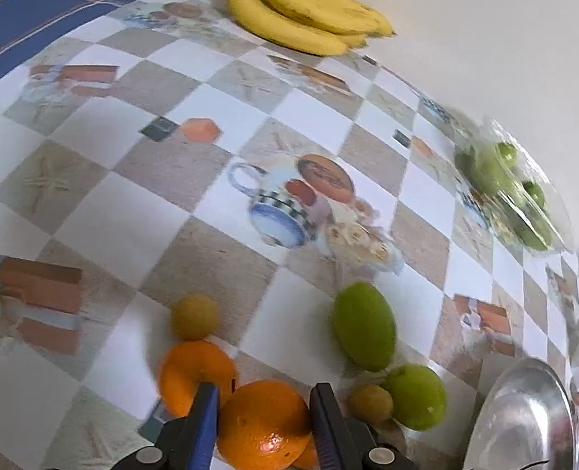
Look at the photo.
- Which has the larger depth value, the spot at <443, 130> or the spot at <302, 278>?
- Farther: the spot at <443, 130>
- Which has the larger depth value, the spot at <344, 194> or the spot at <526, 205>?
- Farther: the spot at <526, 205>
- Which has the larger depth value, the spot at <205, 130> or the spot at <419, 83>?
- Farther: the spot at <419, 83>
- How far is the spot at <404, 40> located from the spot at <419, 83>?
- Roughly 69 mm.
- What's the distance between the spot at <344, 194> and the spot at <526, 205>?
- About 247 mm apart.
